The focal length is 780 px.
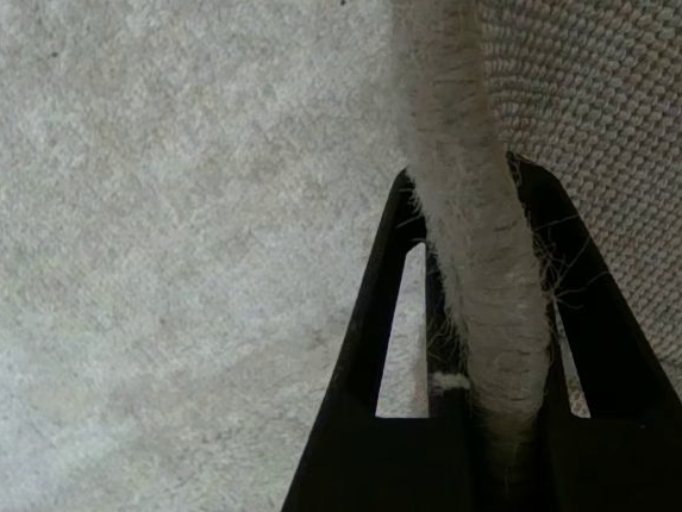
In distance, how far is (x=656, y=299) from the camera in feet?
0.573

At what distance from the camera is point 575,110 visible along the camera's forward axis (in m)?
0.147

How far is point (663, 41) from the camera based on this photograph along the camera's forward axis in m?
0.142

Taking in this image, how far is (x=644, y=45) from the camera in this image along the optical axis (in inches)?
5.60

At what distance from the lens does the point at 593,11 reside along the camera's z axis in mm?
136

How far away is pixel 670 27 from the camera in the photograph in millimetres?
140

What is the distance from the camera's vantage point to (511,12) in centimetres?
13.1

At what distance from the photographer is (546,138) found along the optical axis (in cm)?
14.8
